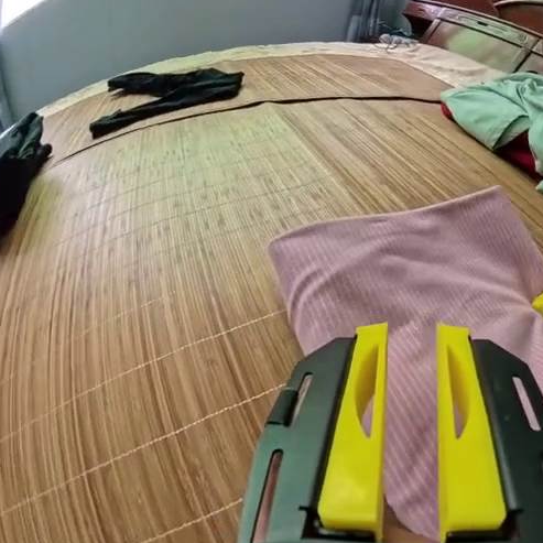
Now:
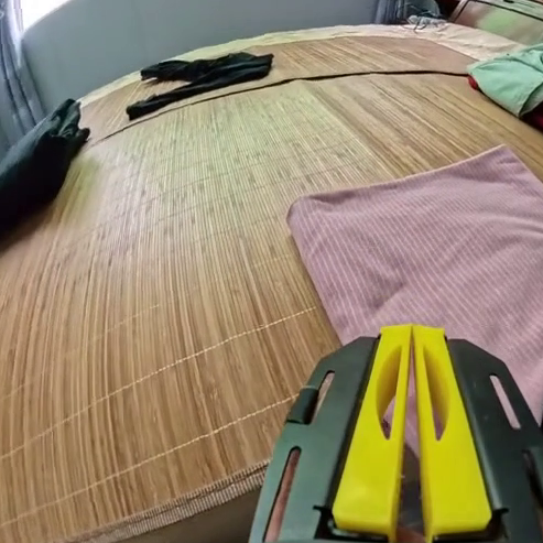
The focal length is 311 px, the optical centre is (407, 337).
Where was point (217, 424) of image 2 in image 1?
[208, 508]
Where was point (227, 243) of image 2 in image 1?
[198, 300]
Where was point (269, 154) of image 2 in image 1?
[239, 191]
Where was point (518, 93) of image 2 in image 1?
[493, 125]
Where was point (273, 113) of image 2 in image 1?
[243, 142]
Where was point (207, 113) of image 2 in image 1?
[173, 137]
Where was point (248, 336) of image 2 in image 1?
[230, 412]
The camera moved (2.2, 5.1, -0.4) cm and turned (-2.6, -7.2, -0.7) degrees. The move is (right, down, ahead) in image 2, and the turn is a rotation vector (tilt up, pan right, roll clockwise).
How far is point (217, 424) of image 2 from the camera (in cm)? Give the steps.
In image 1: (208, 508)
Lens distortion: too large to triangulate
Estimated depth ≈ 21.4 cm
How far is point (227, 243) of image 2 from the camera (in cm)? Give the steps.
In image 1: (198, 300)
Lens distortion: too large to triangulate
Estimated depth ≈ 30.7 cm
